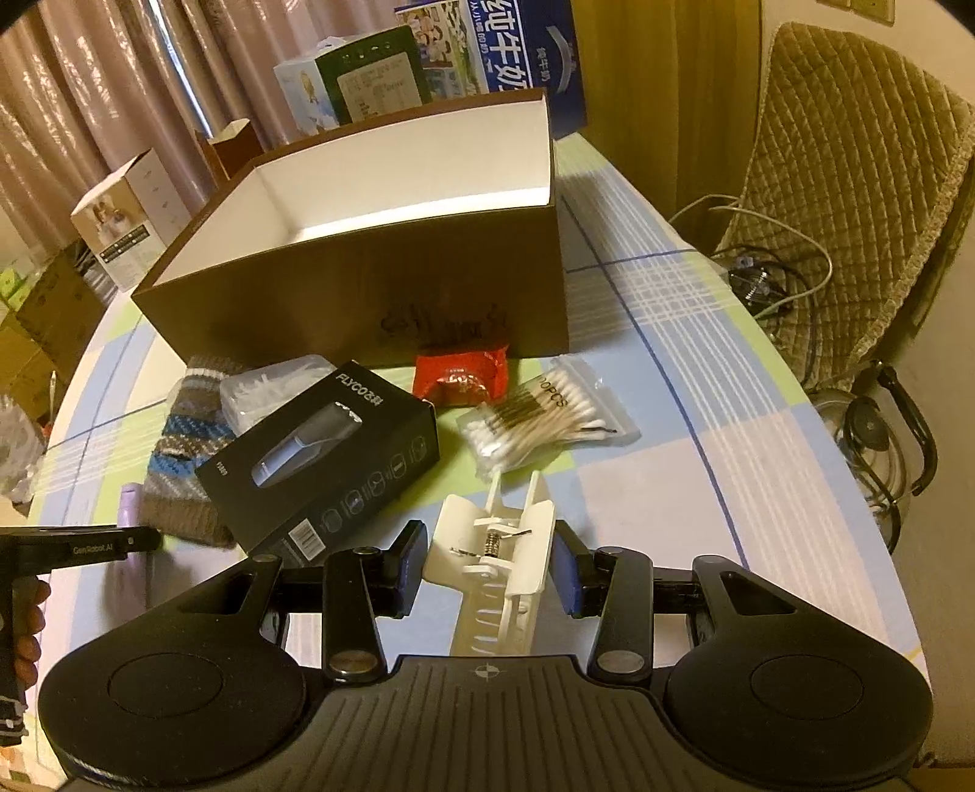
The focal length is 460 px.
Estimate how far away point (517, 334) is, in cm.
29.4
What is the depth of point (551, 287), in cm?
25.8
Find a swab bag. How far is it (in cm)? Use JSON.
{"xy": [542, 420], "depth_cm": 25.0}
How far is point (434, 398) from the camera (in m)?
0.292
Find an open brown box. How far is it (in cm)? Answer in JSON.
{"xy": [365, 292], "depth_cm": 27.1}
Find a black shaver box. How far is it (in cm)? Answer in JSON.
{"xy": [322, 462], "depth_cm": 22.6}
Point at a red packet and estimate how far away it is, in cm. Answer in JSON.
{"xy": [460, 375], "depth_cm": 28.1}
